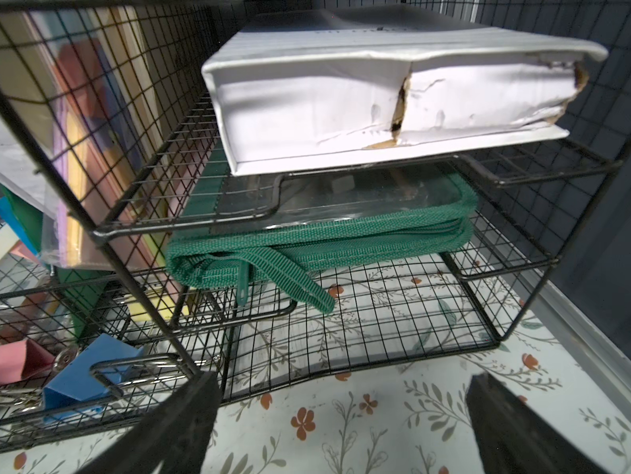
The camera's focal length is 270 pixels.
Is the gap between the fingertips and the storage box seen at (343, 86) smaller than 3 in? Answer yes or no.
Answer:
no
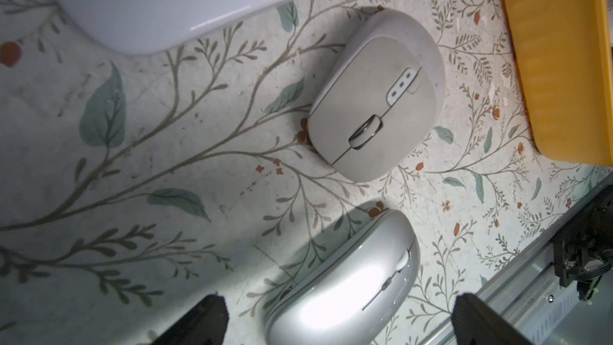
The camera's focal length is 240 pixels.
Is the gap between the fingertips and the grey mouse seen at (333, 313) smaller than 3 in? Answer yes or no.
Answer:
yes
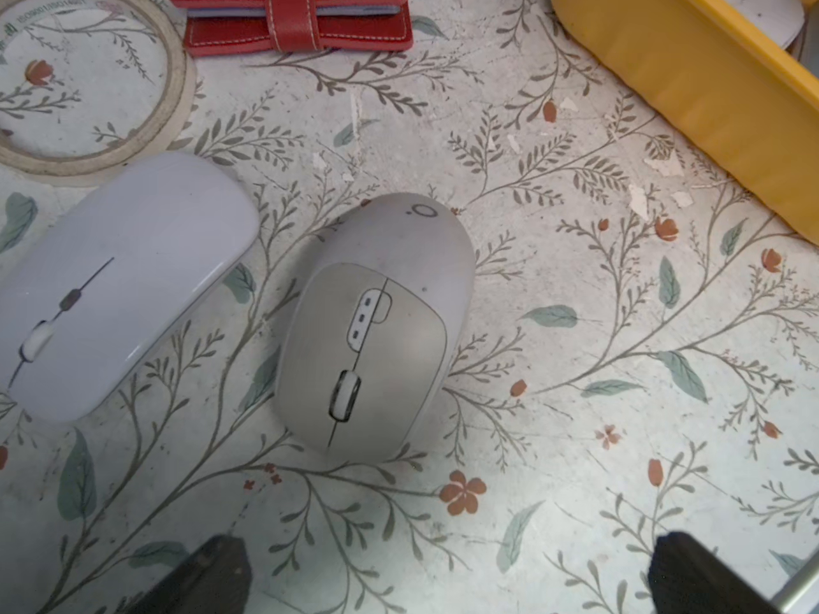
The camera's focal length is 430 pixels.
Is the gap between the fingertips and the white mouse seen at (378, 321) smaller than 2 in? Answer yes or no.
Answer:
no
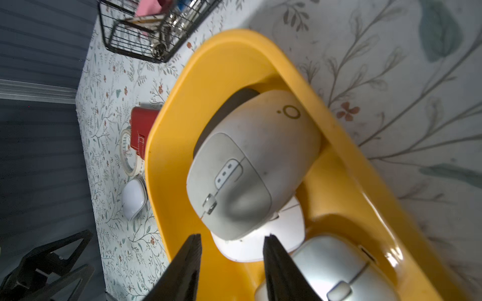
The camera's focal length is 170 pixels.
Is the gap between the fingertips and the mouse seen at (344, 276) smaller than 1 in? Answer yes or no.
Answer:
no
